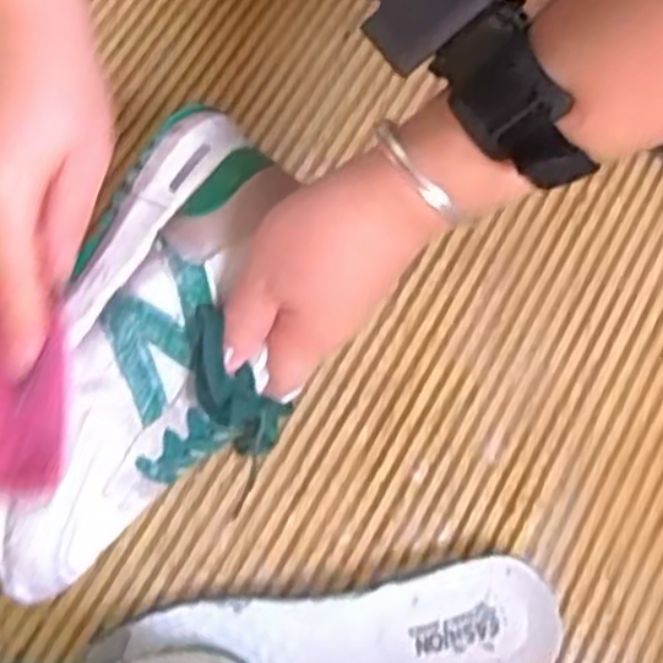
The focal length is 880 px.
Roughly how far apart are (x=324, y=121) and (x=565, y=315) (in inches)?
6.87

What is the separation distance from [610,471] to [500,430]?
0.205 feet

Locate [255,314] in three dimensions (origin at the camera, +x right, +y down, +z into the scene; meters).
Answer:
(-0.036, -0.009, 0.400)

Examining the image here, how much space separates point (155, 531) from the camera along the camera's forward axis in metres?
0.471

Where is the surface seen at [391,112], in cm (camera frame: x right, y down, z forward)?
(3.5, -13.4, 53.6)

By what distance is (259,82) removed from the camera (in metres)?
0.522

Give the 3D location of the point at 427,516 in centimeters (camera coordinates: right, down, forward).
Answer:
(4.5, 9.3, 50.3)

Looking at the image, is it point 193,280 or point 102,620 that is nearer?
point 193,280

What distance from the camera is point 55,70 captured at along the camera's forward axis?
1.111 ft

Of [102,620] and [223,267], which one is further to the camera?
[102,620]

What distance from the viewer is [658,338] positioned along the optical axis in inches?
21.86

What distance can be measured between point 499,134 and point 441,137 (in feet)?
0.071

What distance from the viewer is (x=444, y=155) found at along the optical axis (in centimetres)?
34.5

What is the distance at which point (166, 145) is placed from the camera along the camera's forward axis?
42.3 centimetres

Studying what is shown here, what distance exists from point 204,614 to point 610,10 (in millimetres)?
330

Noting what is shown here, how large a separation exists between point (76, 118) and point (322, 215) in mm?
111

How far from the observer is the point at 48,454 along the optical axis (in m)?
0.360

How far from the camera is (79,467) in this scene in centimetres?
38.5

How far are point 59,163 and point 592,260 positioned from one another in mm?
327

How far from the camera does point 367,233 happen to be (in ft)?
1.219
